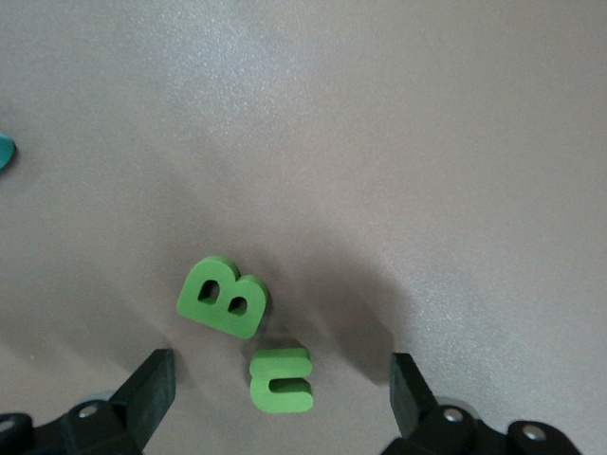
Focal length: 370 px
The real width of the small green letter at pixel column 226, row 302 is roughly 3.1 centimetres.
